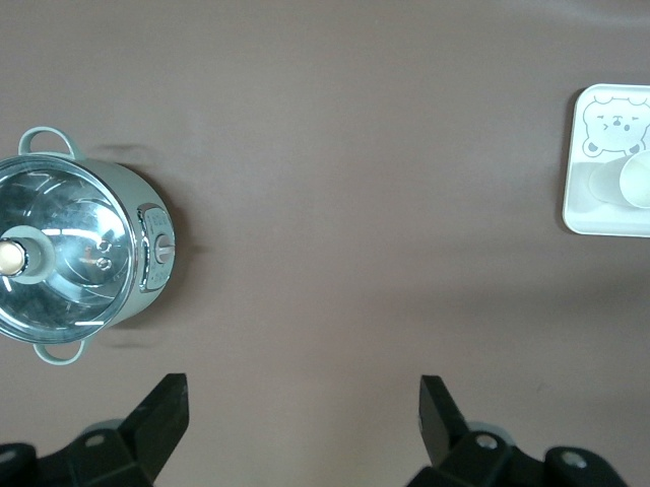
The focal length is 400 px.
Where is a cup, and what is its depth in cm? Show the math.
Location: (622, 182)
Edge pixels: (619, 158), (619, 204)
Size in pixels = 204 - 158 = 46 px
Physical size ≈ 6.4 cm
Distance = focal length · physical size / size in pixels = 400 · 6.4 / 46 = 55.7 cm
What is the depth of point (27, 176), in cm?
49.2
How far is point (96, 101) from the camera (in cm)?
59.9
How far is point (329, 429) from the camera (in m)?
0.65
